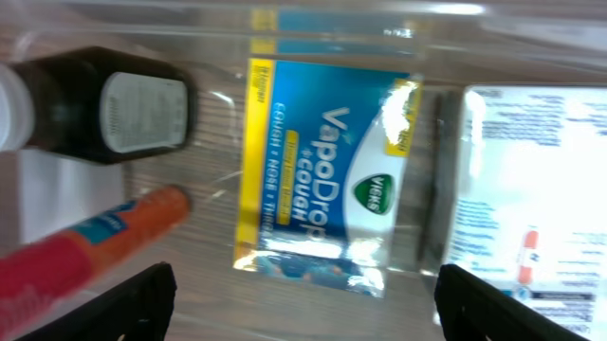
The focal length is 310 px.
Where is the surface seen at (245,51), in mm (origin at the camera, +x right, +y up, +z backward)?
(-33, 69, -180)

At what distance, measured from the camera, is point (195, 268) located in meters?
0.214

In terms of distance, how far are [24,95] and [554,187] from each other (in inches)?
8.32

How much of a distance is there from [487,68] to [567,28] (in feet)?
0.127

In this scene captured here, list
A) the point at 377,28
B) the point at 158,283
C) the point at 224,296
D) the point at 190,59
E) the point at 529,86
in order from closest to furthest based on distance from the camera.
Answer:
1. the point at 158,283
2. the point at 529,86
3. the point at 377,28
4. the point at 190,59
5. the point at 224,296

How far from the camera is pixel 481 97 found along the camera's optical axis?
122mm

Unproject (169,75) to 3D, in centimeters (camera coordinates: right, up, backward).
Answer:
(-7.2, 5.2, -16.9)

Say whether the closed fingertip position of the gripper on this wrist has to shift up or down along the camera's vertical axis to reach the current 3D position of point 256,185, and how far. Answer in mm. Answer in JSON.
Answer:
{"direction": "up", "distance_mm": 27}

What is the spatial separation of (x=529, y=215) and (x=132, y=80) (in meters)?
0.186

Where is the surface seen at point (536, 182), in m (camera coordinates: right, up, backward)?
(0.094, -0.005, -0.121)

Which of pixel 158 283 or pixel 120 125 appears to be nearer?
pixel 158 283

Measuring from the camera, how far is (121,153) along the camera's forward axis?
14.7 cm

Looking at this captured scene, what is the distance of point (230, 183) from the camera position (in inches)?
7.77

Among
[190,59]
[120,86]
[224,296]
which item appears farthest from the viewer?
[224,296]

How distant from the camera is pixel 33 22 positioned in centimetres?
20.3

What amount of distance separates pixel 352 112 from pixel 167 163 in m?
0.129

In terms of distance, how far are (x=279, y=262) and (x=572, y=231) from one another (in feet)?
0.432

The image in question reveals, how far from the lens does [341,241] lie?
6.17 inches

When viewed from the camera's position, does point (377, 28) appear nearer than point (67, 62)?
No

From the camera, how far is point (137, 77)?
15.0 cm

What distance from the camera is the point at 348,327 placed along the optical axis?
20.1cm

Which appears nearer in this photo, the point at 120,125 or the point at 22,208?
the point at 120,125

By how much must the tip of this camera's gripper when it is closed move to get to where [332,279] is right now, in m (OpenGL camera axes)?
(0.017, -0.025, -0.070)

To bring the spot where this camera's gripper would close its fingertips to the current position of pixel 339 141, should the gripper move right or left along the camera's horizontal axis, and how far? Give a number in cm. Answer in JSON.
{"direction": "right", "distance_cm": 1.8}

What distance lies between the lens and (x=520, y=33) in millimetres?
153

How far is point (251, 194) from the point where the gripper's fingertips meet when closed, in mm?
75

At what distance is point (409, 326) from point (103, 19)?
0.899 feet
